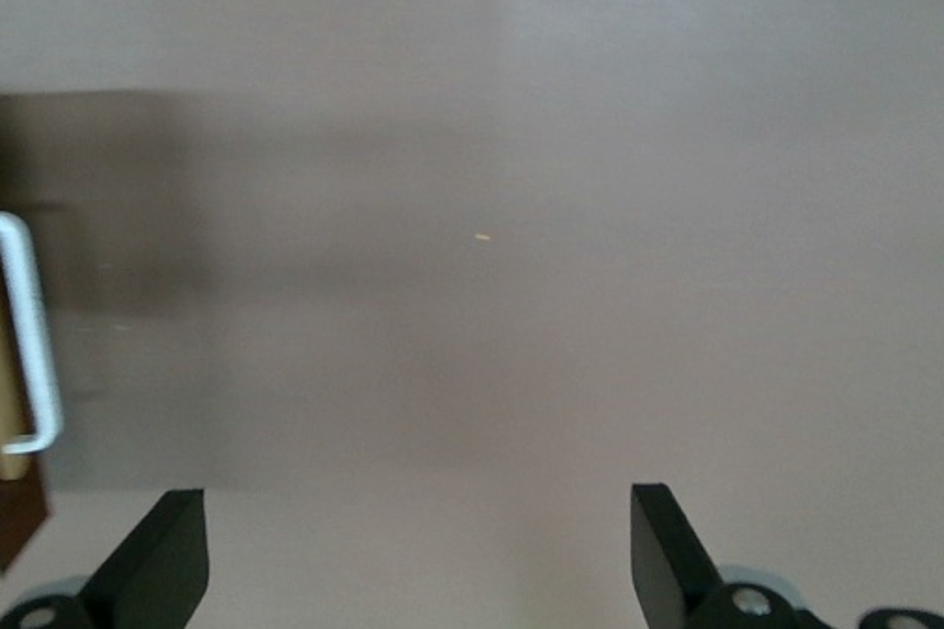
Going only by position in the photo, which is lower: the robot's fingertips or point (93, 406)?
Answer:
the robot's fingertips
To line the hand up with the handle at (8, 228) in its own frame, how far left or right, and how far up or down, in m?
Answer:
0.280 to the left, 0.030 up
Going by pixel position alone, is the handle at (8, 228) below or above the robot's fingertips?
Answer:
above
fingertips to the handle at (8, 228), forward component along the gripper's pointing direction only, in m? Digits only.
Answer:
0.302
